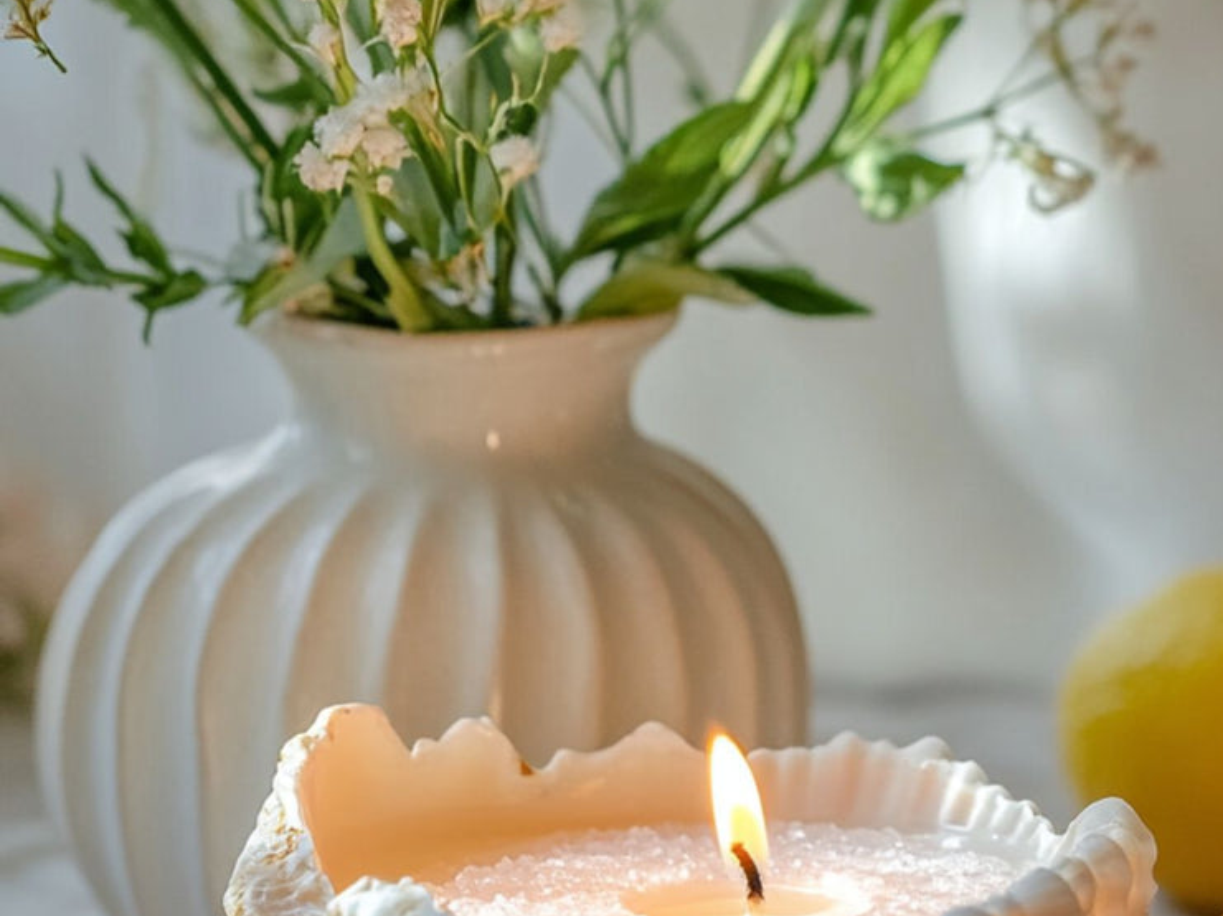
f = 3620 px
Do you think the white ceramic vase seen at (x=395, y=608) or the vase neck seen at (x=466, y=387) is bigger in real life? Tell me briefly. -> I'd go with the white ceramic vase.
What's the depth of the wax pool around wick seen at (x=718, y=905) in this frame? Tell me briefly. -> I'd say 0.546 m.
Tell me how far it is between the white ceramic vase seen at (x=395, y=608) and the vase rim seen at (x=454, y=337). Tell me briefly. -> Just about 0.049 m.
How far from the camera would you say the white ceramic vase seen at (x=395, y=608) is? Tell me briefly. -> Depth: 0.636 m.
